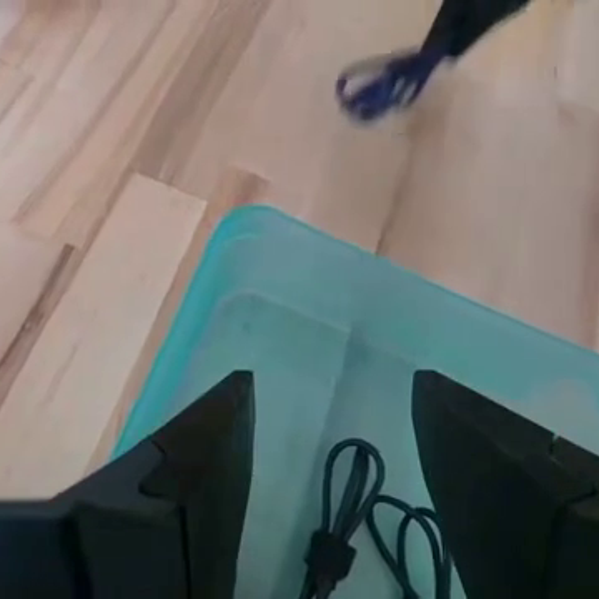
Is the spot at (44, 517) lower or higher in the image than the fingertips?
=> lower
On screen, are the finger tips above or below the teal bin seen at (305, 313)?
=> below
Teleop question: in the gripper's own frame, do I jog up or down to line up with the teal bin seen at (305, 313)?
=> down
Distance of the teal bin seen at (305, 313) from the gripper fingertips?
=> about 165 mm
